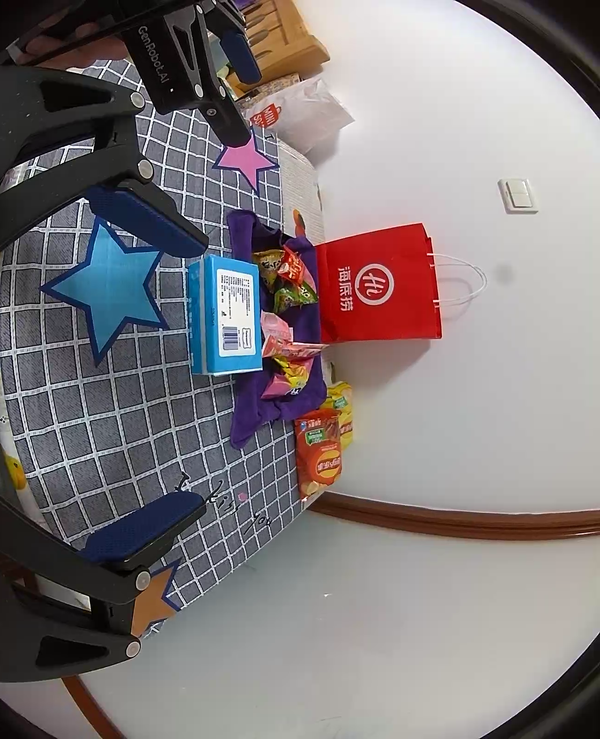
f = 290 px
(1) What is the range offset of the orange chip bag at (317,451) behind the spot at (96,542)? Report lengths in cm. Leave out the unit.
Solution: 50.5
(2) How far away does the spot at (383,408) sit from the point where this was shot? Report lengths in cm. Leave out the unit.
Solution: 68.2
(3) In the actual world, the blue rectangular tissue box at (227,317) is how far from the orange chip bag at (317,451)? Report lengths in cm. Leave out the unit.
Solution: 34.3
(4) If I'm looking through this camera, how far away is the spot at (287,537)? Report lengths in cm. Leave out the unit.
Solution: 68.9
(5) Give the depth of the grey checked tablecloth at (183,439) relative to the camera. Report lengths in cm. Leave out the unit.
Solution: 36.5
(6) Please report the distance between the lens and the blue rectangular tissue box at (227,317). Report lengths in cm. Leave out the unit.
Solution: 35.2
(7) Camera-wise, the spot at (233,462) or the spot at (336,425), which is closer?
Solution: spot at (233,462)
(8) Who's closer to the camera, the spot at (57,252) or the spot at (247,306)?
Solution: spot at (57,252)
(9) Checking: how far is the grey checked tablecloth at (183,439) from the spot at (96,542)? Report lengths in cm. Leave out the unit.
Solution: 31.6
